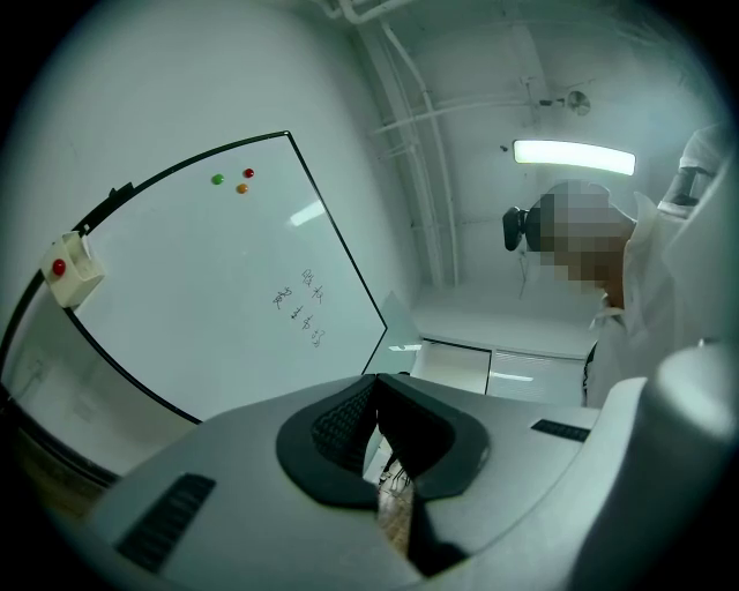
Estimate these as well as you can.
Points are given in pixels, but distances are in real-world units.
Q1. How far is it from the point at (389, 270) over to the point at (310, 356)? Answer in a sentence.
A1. distance from the point at (389, 270) to the point at (310, 356) is roughly 1.48 metres

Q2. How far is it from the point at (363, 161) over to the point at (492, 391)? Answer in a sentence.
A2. distance from the point at (363, 161) to the point at (492, 391) is roughly 2.67 metres

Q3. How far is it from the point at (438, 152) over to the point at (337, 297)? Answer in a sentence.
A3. distance from the point at (438, 152) to the point at (337, 297) is roughly 1.95 metres

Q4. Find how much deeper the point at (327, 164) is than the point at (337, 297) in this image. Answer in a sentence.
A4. Compared with the point at (337, 297), the point at (327, 164) is farther from the lens by 0.28 metres.

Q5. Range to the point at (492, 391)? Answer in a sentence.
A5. In camera coordinates, the point at (492, 391) has a depth of 1.49 metres.

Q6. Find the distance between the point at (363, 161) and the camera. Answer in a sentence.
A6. Relative to the camera, the point at (363, 161) sits at a depth of 1.39 metres.

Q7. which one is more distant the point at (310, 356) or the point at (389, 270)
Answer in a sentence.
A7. For the point at (310, 356) versus the point at (389, 270), the deeper object is the point at (389, 270).

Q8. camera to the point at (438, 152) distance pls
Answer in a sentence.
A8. The distance from the camera to the point at (438, 152) is 1.55 metres.

